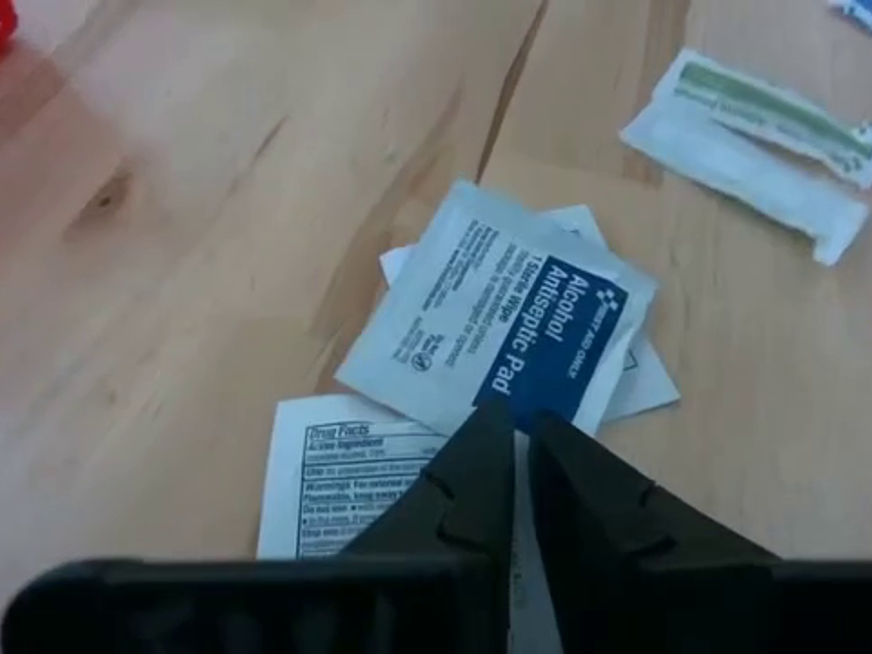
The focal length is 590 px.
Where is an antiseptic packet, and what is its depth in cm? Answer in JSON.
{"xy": [507, 318], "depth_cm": 12.0}
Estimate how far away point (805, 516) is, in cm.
10.7
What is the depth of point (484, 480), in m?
0.076
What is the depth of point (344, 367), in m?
0.117
